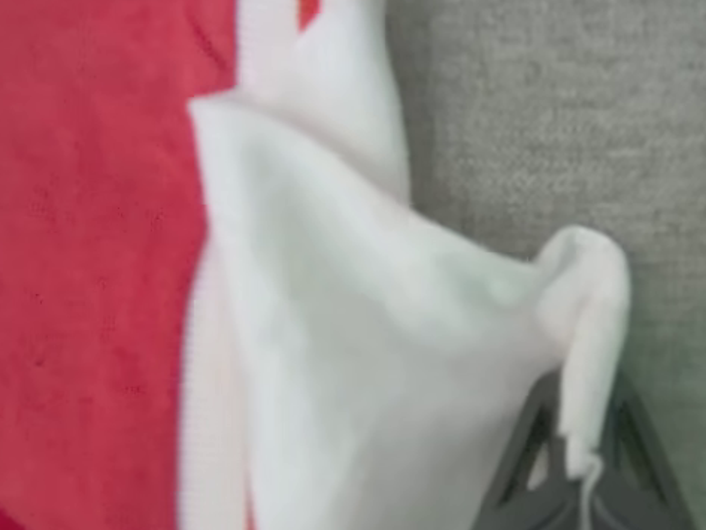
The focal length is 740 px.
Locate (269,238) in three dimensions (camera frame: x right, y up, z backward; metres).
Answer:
(-0.009, 0.003, -0.092)

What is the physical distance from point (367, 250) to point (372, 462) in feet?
0.082

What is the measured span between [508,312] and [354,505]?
0.029 m

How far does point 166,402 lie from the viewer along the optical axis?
0.337 feet

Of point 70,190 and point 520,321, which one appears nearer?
point 520,321

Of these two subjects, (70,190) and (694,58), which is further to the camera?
(70,190)

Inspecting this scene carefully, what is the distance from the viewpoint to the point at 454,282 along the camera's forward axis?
0.088 meters

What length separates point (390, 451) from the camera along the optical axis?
0.086m

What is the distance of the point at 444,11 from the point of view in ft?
0.326

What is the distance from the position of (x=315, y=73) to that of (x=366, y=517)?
5.4 centimetres

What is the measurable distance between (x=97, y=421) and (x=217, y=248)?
0.096 feet

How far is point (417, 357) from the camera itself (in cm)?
8.9

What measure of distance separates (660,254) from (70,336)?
7.7 centimetres

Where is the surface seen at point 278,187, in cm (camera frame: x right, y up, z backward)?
(-0.8, 0.9, -9.3)

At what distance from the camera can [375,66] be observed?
9.5cm

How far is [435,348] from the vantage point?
0.291 feet

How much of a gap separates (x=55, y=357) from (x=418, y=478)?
51 mm

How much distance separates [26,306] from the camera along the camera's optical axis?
0.363 ft

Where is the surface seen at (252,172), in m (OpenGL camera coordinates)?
(-0.011, 0.011, -0.094)

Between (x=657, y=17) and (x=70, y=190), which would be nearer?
(x=657, y=17)

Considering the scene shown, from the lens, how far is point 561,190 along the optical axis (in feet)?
0.300
